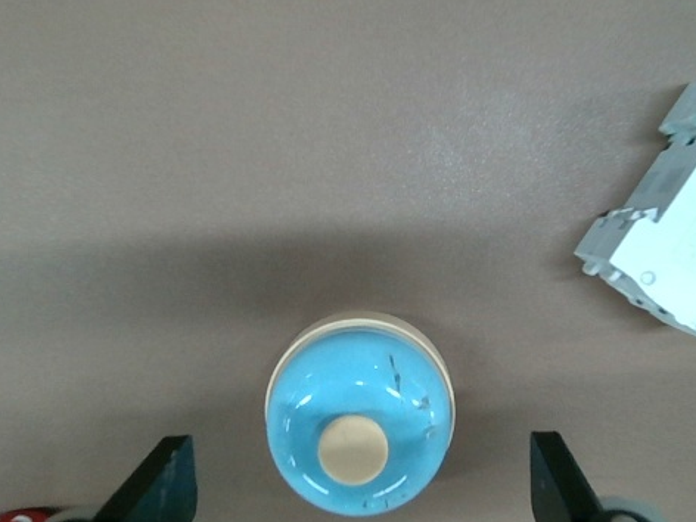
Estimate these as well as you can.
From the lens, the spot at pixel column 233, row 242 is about 20.1 cm away.
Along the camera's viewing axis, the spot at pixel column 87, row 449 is 21.2 cm out.
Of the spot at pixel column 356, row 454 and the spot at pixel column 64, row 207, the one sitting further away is the spot at pixel column 64, row 207.
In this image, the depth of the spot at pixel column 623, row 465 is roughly 19.7 cm.
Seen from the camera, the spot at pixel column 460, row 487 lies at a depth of 20.3 cm.
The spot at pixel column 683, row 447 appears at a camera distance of 19.5 cm.
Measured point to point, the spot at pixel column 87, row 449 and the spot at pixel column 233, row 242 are 9.0 cm apart.
